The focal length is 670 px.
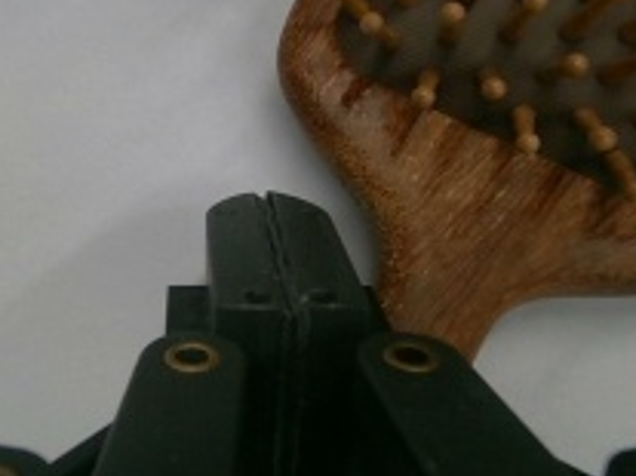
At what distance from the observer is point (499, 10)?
99 mm

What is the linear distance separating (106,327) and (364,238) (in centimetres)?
4.5

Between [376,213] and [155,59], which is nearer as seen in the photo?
[376,213]

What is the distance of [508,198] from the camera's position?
0.324ft

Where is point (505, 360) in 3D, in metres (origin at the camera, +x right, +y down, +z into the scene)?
(0.030, 0.020, 0.119)

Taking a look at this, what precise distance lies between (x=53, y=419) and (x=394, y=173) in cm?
6.6

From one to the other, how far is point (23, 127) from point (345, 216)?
0.062 metres

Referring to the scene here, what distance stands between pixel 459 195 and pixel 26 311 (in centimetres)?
7.2

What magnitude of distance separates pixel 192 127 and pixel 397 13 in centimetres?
4.4

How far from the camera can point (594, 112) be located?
100 mm

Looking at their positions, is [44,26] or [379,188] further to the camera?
[44,26]

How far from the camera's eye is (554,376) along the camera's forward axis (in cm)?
12.0

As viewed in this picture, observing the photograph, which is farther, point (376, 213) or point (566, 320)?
point (566, 320)

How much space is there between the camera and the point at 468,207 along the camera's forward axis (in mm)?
98

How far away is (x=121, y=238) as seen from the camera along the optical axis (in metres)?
0.114

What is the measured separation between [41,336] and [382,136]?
0.064 metres

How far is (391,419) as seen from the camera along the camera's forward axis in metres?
0.063

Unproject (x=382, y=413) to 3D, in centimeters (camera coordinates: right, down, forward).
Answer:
(0.6, 1.6, 6.5)

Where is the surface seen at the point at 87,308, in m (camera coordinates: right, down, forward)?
(-0.039, 0.012, 0.109)

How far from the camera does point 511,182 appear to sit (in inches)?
3.90

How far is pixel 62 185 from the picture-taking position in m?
0.115
